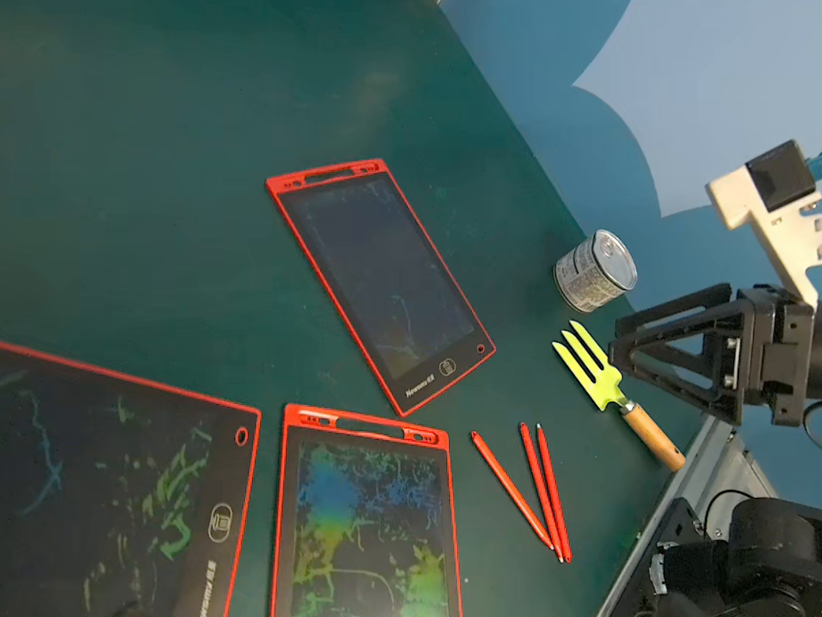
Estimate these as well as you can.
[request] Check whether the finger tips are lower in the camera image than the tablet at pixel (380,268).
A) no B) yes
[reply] B) yes
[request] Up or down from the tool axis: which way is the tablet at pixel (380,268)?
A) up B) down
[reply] B) down
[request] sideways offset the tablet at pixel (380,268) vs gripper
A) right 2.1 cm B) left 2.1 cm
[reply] B) left 2.1 cm
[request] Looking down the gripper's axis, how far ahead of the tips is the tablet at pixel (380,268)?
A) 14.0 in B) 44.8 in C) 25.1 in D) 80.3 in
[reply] A) 14.0 in
